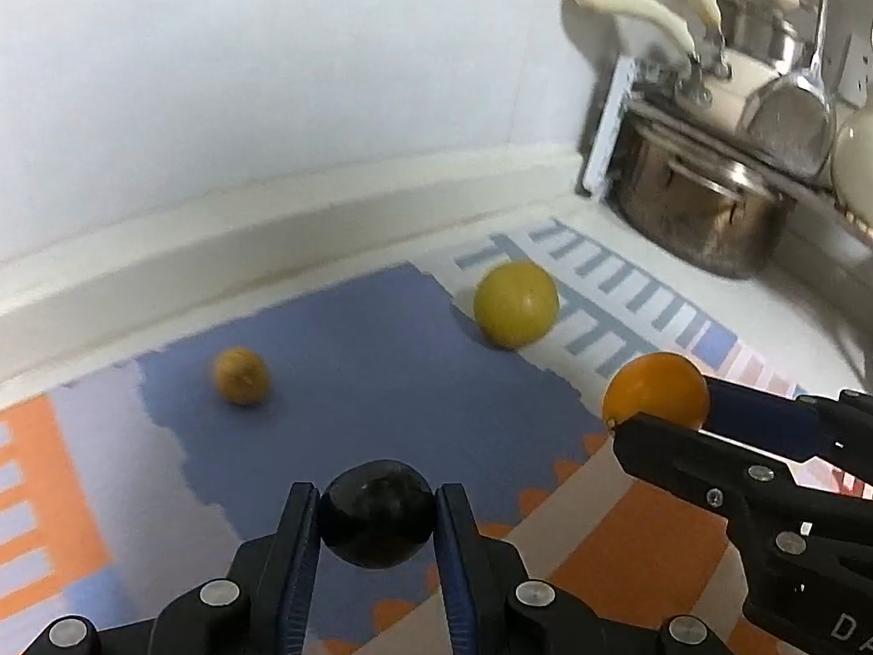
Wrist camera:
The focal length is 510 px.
Input: Which of the small tan fruit located at (240, 375) or the yellow round fruit located at (515, 304) could be photographed in full against the smaller backdrop?
Output: The small tan fruit
Input: In a mirror-image copy of this picture, where would the dark round fruit located at (379, 523) be relative to the yellow round fruit located at (515, 304): right or left?
Output: Right
Input: Is the claim 'the yellow round fruit located at (515, 304) is nearer the camera than the dark round fruit located at (379, 523)' false?
Output: Yes
Input: Leave the rightmost of the two items and take the other. Which one gets taken, the yellow round fruit located at (515, 304) or the dark round fruit located at (379, 523)?
Output: The dark round fruit
Input: Pulling a blind down over this picture from the top, which disappears first: the small tan fruit located at (240, 375) or the dark round fruit located at (379, 523)?
Output: The small tan fruit
Input: Applying a synthetic depth-of-field filter focused right near the lens, which would lose more detail, the yellow round fruit located at (515, 304) or the dark round fruit located at (379, 523)?
Output: The yellow round fruit
